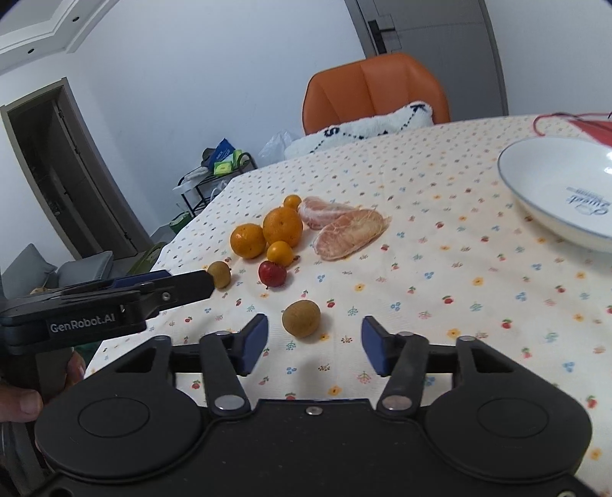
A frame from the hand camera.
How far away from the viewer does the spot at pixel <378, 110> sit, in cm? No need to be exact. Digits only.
86
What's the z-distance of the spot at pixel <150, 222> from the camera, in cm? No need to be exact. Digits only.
258
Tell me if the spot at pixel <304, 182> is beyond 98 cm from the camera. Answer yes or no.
no
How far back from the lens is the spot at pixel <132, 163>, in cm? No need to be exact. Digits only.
222
